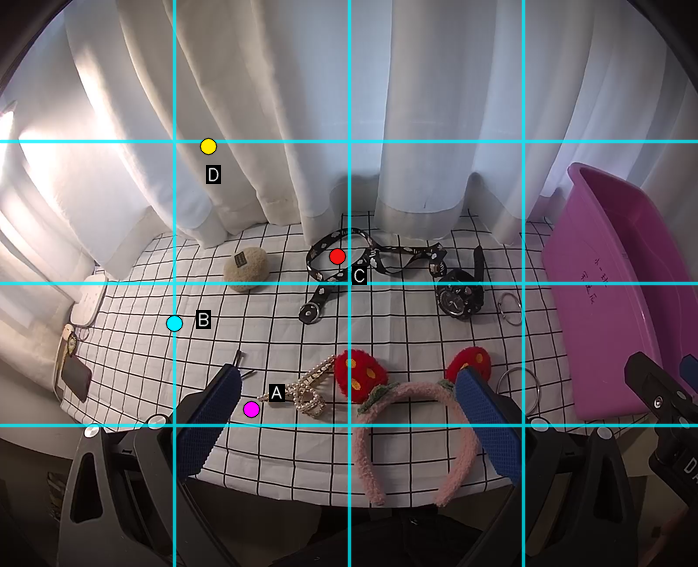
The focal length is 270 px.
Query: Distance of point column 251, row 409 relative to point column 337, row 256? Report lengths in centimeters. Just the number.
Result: 25.9
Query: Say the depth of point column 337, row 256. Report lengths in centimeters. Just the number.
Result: 41.9
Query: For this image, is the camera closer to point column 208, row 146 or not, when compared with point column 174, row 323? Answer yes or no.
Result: yes
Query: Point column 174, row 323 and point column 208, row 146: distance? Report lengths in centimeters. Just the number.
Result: 28.7
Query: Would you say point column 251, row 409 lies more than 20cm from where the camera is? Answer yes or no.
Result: yes
